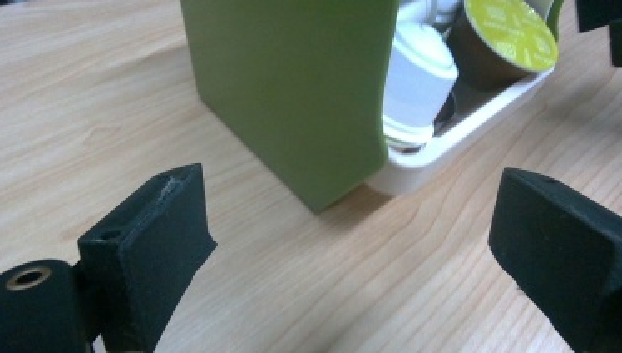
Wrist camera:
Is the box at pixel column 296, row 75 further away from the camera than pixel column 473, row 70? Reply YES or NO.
NO

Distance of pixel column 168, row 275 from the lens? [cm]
7.8 centimeters

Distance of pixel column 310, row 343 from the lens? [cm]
14.8 centimeters

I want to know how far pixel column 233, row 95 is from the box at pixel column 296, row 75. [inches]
2.6 inches

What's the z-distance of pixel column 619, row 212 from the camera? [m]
0.205 meters

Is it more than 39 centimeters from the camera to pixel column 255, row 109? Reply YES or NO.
NO

